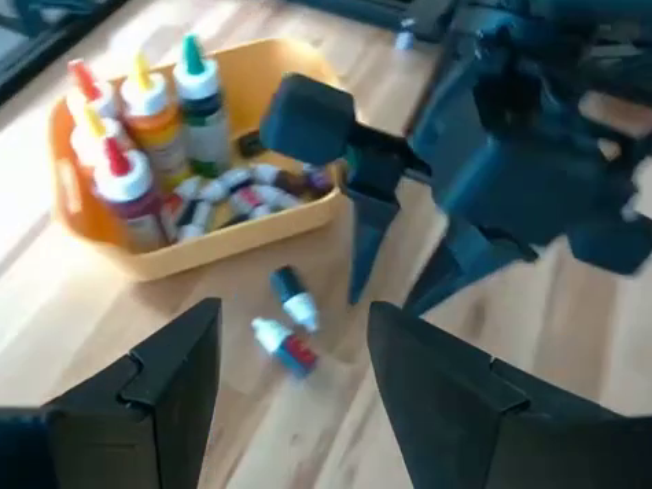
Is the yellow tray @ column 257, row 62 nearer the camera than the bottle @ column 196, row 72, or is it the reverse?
the bottle
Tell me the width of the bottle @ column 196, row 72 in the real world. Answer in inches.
1.2 in
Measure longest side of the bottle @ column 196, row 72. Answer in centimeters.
10.8 cm
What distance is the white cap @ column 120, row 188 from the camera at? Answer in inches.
10.1 in
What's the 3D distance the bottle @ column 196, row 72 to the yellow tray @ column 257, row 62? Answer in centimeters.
7.2 cm
